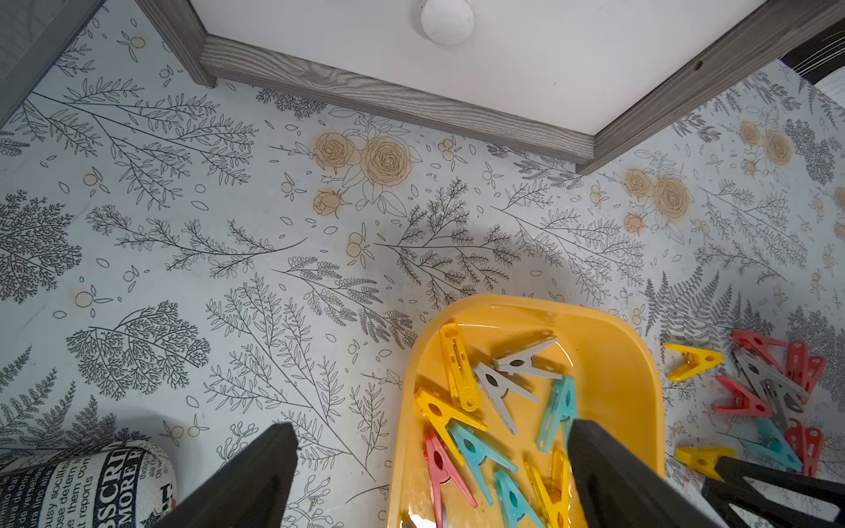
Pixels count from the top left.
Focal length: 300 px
how much sideways and how much vertical for the gripper to target the newsprint-patterned roll at (82, 489)
A) 6.7 in right, 2.7 in up
B) 6.7 in right, 2.7 in down
C) 6.7 in left, 2.7 in down
D) 6.7 in left, 2.7 in up
C
i need the depth for the newsprint-patterned roll at (82, 489)
A) 9.1 in
B) 5.8 in
B
